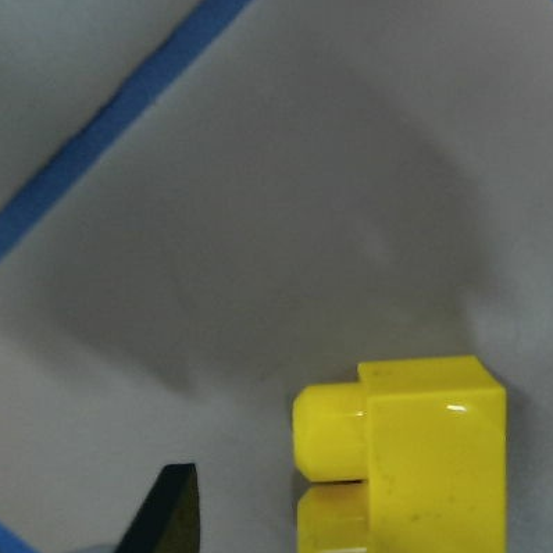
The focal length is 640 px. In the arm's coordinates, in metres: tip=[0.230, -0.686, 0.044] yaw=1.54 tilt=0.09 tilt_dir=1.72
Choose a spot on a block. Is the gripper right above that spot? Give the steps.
Block: pixel (407, 463)
Going straight down, the gripper lands at: (389, 451)
Offset right in the image ≈ 0.005 m
Offset up in the image ≈ -0.003 m
Image right, in the arm's axes = (cos(yaw), sin(yaw)) = (cos(1.54), sin(1.54)) = (0.031, 1.000)
Image up, in the arm's axes = (-sin(yaw), cos(yaw)) = (-1.000, 0.031)
Move = offset right * image right + offset up * image up = 0.005 * (0.031, 1.000) + (-0.003) * (-1.000, 0.031) = (0.003, 0.005) m
Target = tip + move = (0.230, -0.686) + (0.003, 0.005) = (0.233, -0.681) m
Length of the move = sqrt(0.003^2 + 0.005^2) = 0.006 m
Lined up (within 0.02 m)? 0.006 < 0.02, so yes
